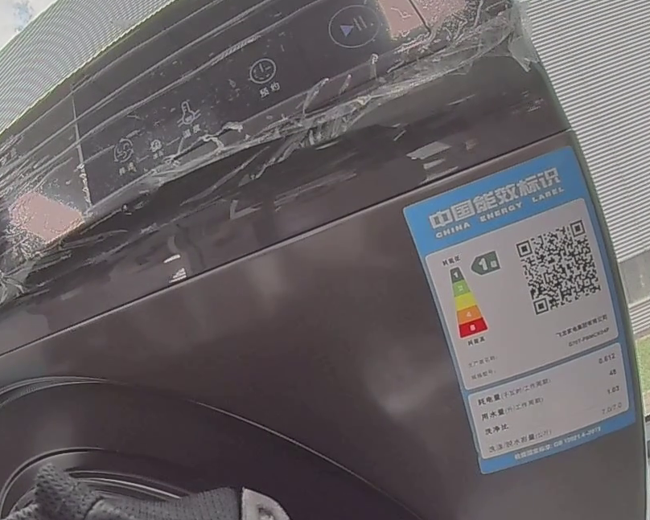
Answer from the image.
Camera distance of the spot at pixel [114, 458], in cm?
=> Looks like 20.2 cm.
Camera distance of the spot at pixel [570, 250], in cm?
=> Looks like 15.0 cm.
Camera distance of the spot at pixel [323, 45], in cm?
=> Looks like 14.9 cm.
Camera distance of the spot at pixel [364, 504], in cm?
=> Looks like 17.6 cm.
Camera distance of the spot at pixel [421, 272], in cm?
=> Looks like 15.8 cm.
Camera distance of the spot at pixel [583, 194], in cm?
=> Looks like 14.8 cm.
